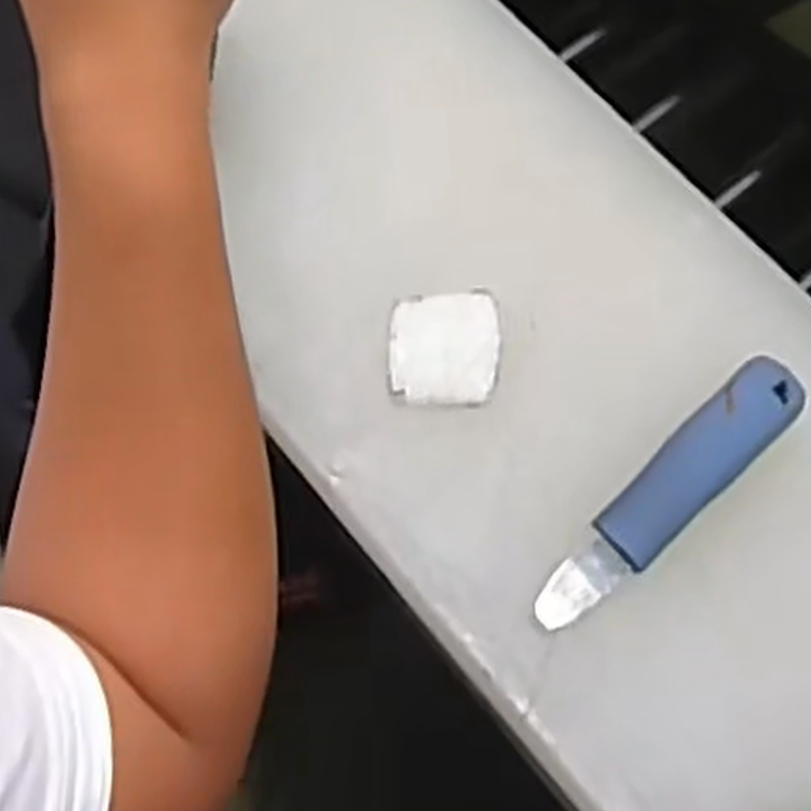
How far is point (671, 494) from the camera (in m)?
0.486
